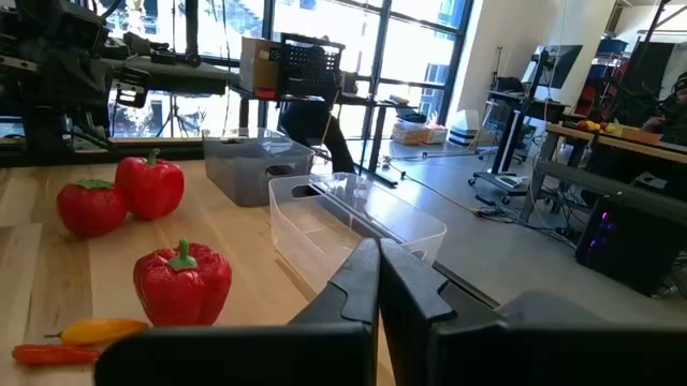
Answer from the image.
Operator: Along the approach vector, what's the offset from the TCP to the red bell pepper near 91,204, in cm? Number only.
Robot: 25.6
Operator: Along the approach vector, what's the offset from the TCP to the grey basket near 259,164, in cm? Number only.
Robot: 40.2
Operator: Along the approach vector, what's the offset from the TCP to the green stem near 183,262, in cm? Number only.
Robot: 14.1
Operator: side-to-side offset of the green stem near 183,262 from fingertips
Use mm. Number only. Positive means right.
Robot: -142
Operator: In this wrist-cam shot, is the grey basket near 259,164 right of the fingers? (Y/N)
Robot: N
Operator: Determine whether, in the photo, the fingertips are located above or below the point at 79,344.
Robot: above
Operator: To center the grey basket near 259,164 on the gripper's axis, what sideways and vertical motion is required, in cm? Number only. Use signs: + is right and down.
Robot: [-14.6, 8.4]
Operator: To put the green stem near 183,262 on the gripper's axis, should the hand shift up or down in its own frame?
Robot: down
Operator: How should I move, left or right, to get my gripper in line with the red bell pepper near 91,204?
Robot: left
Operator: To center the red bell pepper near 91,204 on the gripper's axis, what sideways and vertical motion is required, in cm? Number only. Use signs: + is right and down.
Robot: [-29.7, 8.8]
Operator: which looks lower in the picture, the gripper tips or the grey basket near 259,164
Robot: the gripper tips
